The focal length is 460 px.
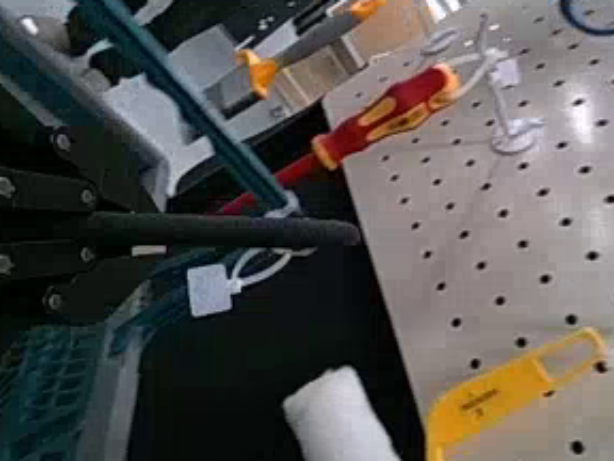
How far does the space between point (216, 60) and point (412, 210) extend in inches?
167.88

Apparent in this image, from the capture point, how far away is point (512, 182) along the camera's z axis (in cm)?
30.7

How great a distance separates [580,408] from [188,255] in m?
0.220

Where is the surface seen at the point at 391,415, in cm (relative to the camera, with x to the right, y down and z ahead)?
(5.2, 11.4, 28.0)

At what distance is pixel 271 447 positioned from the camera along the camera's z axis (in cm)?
31.7

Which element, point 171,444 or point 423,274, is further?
point 171,444

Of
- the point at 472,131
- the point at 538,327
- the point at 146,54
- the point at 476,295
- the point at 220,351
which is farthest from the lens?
the point at 220,351

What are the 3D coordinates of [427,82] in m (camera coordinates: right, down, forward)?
(0.075, -0.092, 0.280)

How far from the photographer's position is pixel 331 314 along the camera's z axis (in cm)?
35.4

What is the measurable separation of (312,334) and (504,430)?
0.161 m

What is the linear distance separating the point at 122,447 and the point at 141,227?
0.453 feet

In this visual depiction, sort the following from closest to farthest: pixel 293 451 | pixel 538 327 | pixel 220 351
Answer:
1. pixel 538 327
2. pixel 293 451
3. pixel 220 351

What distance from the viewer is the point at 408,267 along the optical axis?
31.8 centimetres

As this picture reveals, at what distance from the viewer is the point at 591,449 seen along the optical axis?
20.0cm

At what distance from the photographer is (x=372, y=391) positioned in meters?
0.296

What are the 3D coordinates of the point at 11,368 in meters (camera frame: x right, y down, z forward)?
(-0.184, 0.086, 0.307)

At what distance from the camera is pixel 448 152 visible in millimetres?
358

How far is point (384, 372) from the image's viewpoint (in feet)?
0.982

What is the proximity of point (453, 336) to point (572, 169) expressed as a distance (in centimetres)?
13.6

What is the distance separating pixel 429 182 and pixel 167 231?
26.4 centimetres

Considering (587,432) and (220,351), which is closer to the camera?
(587,432)

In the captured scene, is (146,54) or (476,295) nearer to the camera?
(146,54)

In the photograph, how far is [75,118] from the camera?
334 millimetres
